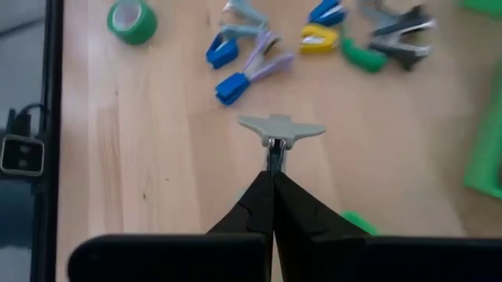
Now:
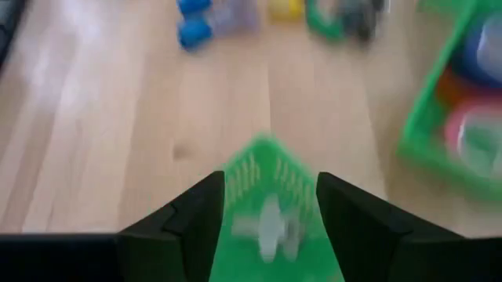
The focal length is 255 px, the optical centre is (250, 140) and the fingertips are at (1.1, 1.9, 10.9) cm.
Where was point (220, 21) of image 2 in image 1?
[253, 67]
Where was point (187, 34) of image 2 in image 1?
[224, 89]
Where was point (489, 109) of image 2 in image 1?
out of view
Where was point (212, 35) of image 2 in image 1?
[249, 84]
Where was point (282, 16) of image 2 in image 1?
[313, 48]
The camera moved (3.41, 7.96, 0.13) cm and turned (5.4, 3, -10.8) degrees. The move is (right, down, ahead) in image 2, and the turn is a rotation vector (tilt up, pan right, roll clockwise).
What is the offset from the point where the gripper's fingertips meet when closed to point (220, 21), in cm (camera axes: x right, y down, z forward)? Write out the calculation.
Same point in image 1: (253, 67)
Lens distortion: small
Corrected for the turn = (253, 67) rotated by (-5.4, -3, 10.8) degrees = (251, 93)
Parallax in y = 93 - 21 = 72 px
Pixels from centre = 93 - 140 = -47 px
Depth = (focal length * move down - pixels from centre * move ahead) / parallax = (255 * 7.96 - (-47) * 0.13) / 72 = (2029.8 - (-6.11)) / 72 = 2035.91 / 72 = 28.3 cm
Right of the camera = (x - centre x) * depth / focal length = (220 - 250) * 28.3 / 255 = -3.3 cm
Down from the camera = (y - centre y) * depth / focal length = (21 - 140) * 28.3 / 255 = -13.2 cm
From the fingertips = (right, down, depth) - fingertips = (-3.3, -13.2, 28.3) - (1.1, 1.9, 10.9) = (-4.4, -15.1, 17.4) cm
Would closing now pinch that exact spot? no
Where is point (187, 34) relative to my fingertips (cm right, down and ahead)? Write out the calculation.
Same point in image 1: (224, 89)
Lens distortion: small
Corrected for the turn = (224, 89) rotated by (-5.4, -3, 10.8) degrees = (219, 108)
Parallax in y = 108 - 34 = 74 px
Pixels from centre = 108 - 140 = -32 px
Depth = (focal length * move down - pixels from centre * move ahead) / parallax = (255 * 7.96 - (-32) * 0.13) / 74 = (2029.8 - (-4.16)) / 74 = 2033.96 / 74 = 27.5 cm
Right of the camera = (x - centre x) * depth / focal length = (187 - 250) * 27.5 / 255 = -6.8 cm
Down from the camera = (y - centre y) * depth / focal length = (34 - 140) * 27.5 / 255 = -11.4 cm
From the fingertips = (right, down, depth) - fingertips = (-6.8, -11.4, 27.5) - (1.1, 1.9, 10.9) = (-7.9, -13.3, 16.6) cm
Would closing now pinch that exact spot? no
